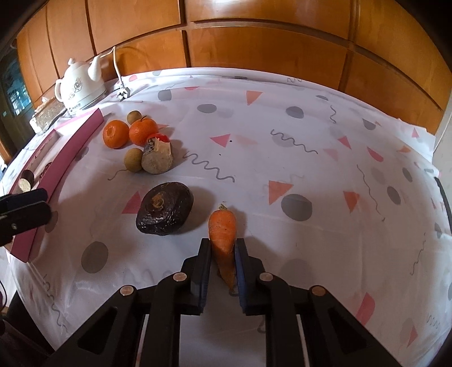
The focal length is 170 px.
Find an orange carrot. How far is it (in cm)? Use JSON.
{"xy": [223, 229], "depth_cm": 11.8}
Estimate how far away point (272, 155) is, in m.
0.188
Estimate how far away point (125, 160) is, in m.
0.169
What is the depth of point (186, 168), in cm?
17.9
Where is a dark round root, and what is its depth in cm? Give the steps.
Position in the image: (164, 208)
Opposite edges: (155, 235), (175, 181)
Size in pixels = sqrt((175 - 155)**2 + (235 - 181)**2) = 58 px
Real size ~ 4.5 cm
Depth = focal length * real size / size in pixels = 170 * 4.5 / 58 = 13.2 cm
